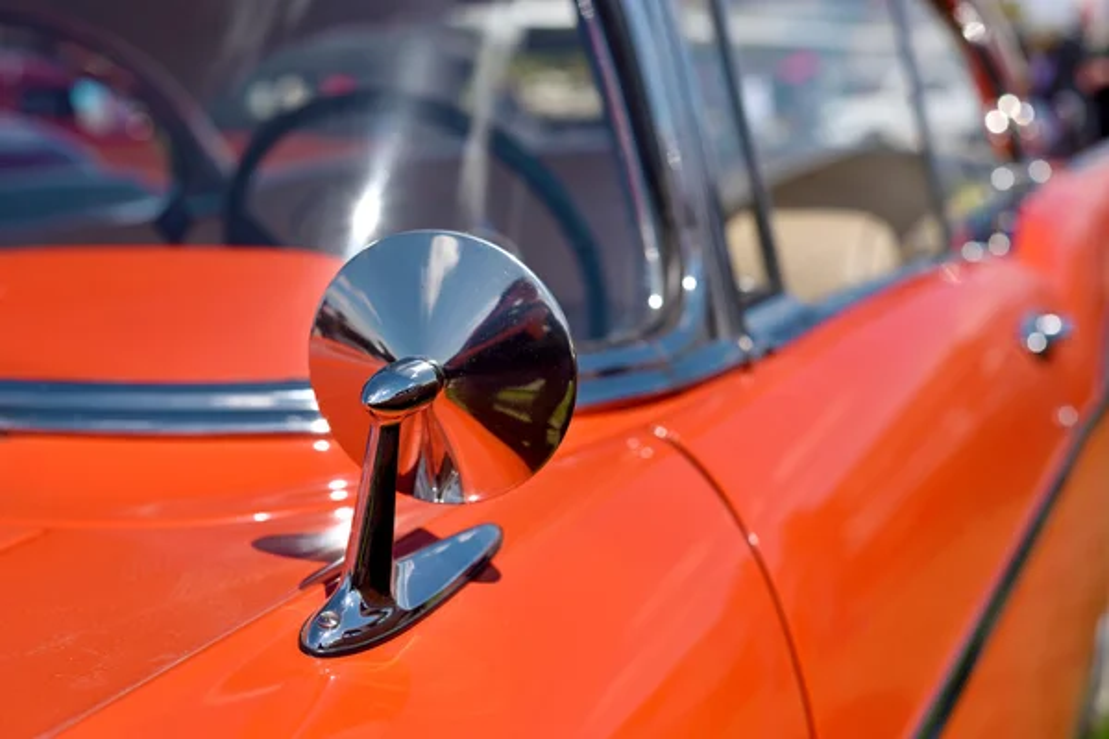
[request] distance from camera to the mirror base plate at column 405, row 599, in inches? No need to be exact.
[reply] 31in
[request] What is the depth value of the chrome side mirror at column 431, row 412, in inches? No need to be exact.
[reply] 30in
[request] How far back from the lens is point column 551, row 508, in inches? No need to be exact.
[reply] 34in
[request] Is point column 73, row 401 nearer than 20in to the camera or not? Answer yes or no.
[reply] no
[request] Quick one: depth of point column 74, row 477, in inches? No need to be exact.
[reply] 36in
[request] Estimate depth: point column 514, row 557. [inches] No need to be exact.
[reply] 33in
